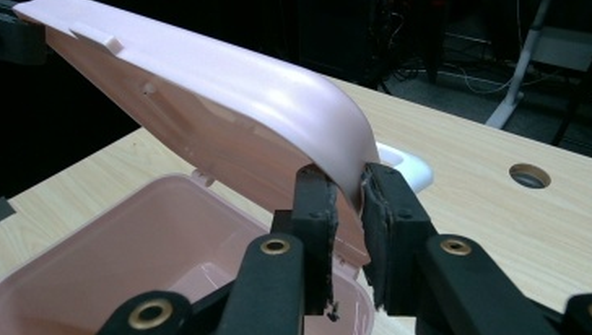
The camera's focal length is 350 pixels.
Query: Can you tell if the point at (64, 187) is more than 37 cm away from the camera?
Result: Yes.
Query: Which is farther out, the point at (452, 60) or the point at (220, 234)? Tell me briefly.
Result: The point at (452, 60), by depth.
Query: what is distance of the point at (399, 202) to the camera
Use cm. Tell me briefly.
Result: About 8.0 cm from the camera.
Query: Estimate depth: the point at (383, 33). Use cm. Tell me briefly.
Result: 200.1 cm from the camera.
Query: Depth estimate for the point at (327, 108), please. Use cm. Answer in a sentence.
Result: I'd say 9.7 cm.
